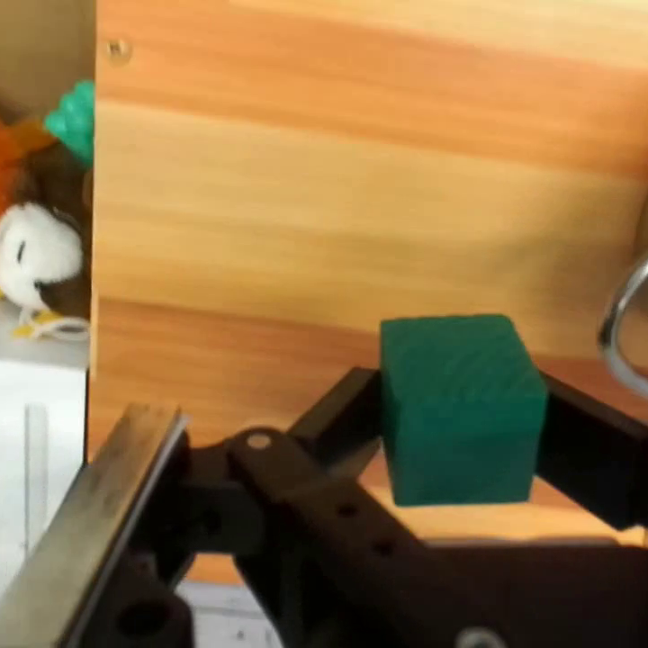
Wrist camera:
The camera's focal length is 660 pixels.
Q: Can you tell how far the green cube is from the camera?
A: 0.134 m.
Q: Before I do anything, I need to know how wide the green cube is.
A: 0.032 m.
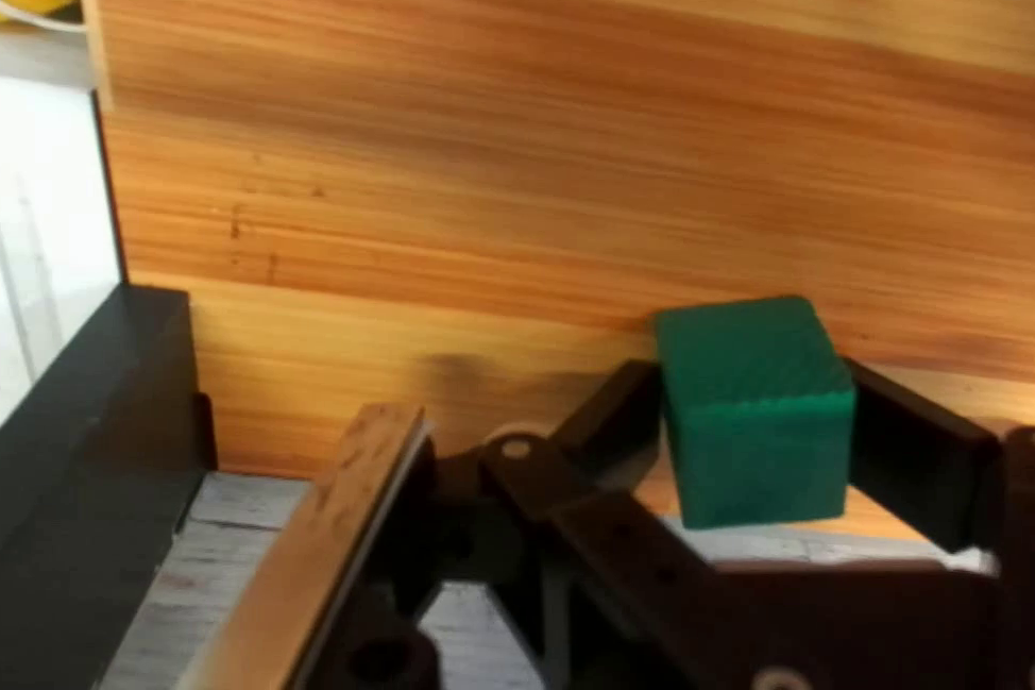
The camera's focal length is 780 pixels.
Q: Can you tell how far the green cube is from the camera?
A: 0.138 m.
